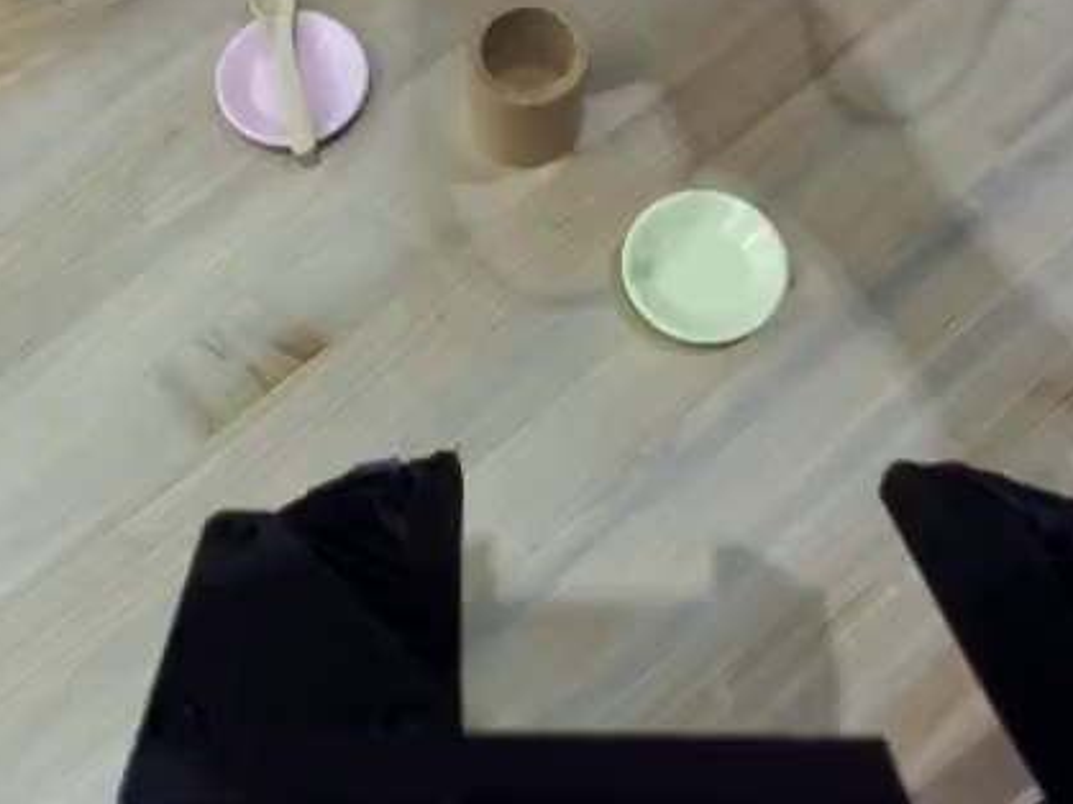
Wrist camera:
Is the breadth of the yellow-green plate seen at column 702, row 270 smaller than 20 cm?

yes

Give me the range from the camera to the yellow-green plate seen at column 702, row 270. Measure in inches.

18.0 in

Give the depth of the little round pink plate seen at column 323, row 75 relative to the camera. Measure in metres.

0.488 m

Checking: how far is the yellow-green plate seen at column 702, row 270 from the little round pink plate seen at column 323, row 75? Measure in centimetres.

22.1 cm

